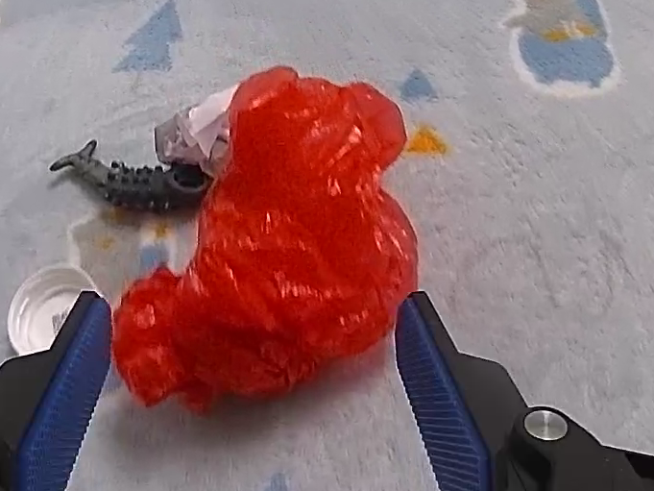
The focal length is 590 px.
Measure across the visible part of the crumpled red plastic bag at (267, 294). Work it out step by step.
Actual size: about 11.2 cm
Edges: (205, 409), (380, 91)
Apparent size = sqrt((380 - 205)^2 + (409 - 91)^2) = 363 px
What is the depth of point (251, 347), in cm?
16.0
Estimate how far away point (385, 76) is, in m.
0.25
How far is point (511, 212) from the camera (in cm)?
20.3
